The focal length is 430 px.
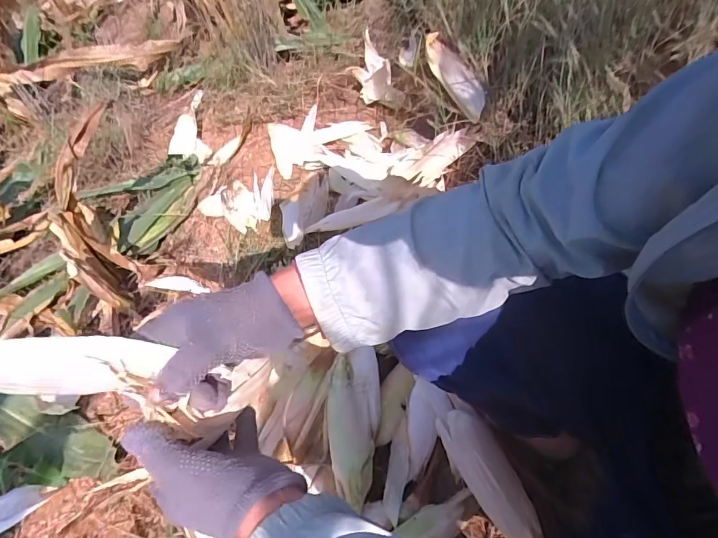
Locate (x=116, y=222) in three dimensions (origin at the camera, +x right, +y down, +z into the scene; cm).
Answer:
(-56.2, -10.9, 100.3)

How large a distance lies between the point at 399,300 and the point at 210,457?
0.555 feet

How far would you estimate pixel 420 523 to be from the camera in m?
0.62

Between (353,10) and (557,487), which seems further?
(353,10)

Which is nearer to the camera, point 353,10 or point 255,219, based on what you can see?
point 255,219

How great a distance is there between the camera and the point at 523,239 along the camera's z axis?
316 mm

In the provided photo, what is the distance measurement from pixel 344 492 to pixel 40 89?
1449 mm

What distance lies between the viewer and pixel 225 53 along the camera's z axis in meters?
1.33

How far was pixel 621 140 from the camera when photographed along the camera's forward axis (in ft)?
0.83

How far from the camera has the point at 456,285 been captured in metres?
0.33

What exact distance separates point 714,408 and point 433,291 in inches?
6.93

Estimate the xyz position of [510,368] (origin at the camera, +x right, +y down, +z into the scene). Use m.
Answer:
(0.146, 0.096, 0.415)

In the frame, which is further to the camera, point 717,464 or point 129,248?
point 129,248

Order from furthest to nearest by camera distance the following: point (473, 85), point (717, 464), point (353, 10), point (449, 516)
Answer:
point (353, 10) → point (473, 85) → point (449, 516) → point (717, 464)

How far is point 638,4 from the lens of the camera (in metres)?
1.03

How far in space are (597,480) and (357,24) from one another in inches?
59.02

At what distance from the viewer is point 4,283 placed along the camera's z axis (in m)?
0.96

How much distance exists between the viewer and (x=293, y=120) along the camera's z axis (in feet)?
4.22

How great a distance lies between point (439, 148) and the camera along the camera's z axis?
1.01 m

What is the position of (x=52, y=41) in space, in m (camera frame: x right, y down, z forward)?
(-1.225, -0.908, 1.725)

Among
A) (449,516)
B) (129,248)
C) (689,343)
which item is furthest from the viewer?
(129,248)

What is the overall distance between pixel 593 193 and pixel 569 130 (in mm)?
59

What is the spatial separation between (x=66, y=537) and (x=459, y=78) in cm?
114.1
